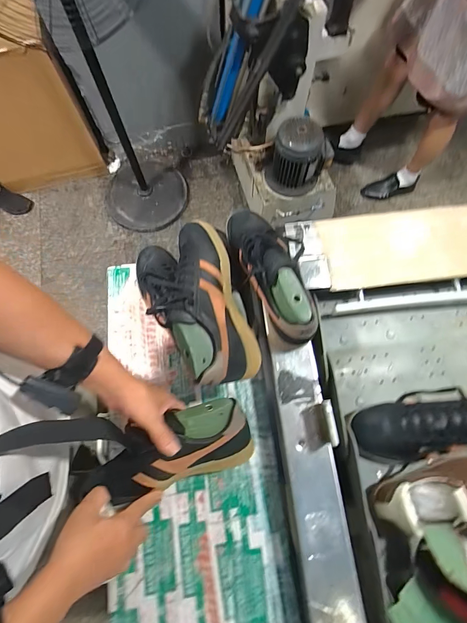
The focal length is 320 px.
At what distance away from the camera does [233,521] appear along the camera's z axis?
0.579m

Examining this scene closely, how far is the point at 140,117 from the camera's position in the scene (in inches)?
57.47

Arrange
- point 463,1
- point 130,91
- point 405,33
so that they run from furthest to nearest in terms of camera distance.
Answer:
point 130,91 → point 405,33 → point 463,1

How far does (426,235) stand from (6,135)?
5.269 ft

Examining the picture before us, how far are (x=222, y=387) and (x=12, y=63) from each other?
1.300 meters

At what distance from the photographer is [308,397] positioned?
567 millimetres

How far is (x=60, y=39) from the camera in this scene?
1.099 meters

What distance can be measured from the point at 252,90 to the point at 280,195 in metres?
0.387

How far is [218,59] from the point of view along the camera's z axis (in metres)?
1.035

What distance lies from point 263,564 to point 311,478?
180mm

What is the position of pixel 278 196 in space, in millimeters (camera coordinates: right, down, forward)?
(182, -466, 1318)

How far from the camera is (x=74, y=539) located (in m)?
0.391

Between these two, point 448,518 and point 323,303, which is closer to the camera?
point 448,518

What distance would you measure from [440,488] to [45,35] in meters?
1.681

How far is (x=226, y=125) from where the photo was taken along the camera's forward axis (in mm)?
1098

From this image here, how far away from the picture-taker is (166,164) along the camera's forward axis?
64.20 inches

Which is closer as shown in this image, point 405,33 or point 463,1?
point 463,1

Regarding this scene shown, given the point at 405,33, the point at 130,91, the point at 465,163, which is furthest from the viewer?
the point at 465,163

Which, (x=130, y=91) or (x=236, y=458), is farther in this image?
(x=130, y=91)

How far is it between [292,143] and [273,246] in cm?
77.4

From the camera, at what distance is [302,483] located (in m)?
0.529

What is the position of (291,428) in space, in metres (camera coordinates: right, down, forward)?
(0.101, 0.202, 0.558)

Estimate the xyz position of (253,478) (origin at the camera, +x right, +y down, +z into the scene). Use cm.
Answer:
(3.6, 31.0, 60.0)
